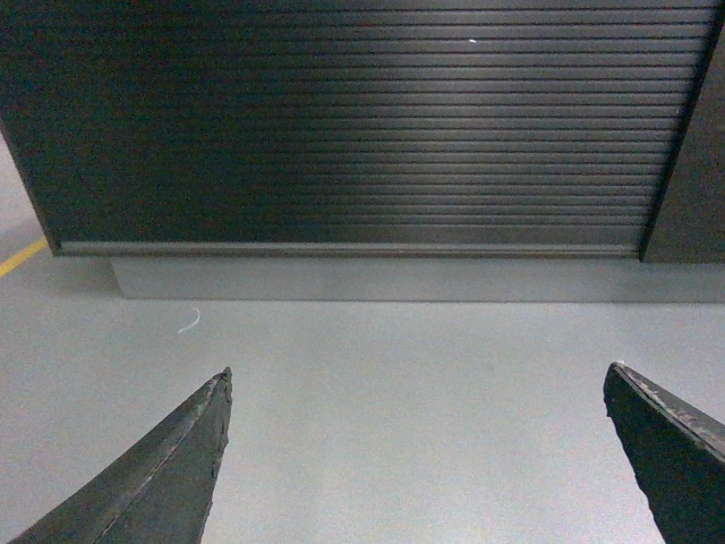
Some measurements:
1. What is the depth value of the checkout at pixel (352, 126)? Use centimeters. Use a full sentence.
The checkout at pixel (352, 126) appears at a camera distance of 88.4cm.
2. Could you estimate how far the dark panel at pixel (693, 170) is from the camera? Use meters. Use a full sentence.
The dark panel at pixel (693, 170) lies at roughly 0.897m from the camera.
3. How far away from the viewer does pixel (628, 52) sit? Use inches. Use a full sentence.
Measured from the camera, pixel (628, 52) is 32.1in away.
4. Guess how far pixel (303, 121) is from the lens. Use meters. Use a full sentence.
Pixel (303, 121) appears at a camera distance of 0.875m.
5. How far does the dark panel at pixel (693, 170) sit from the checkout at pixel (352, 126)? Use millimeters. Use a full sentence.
The straight-line distance between the checkout at pixel (352, 126) and the dark panel at pixel (693, 170) is 680mm.
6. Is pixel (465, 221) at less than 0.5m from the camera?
no
